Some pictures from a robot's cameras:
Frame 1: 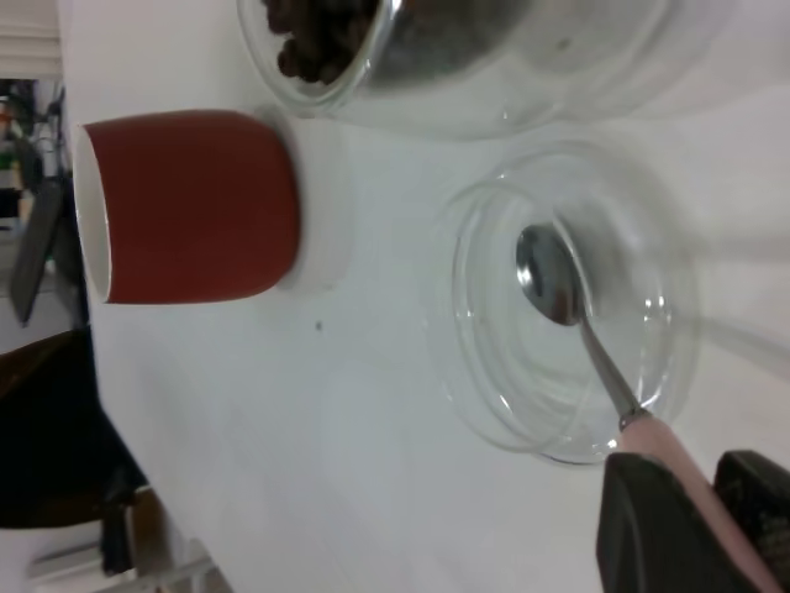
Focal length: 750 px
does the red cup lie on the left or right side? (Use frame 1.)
Left.
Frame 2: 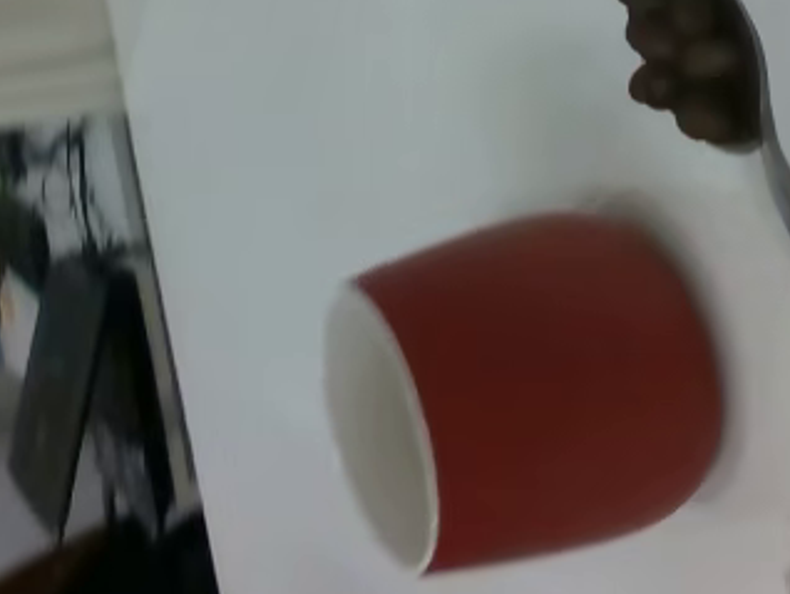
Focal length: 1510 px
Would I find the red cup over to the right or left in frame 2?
Right.
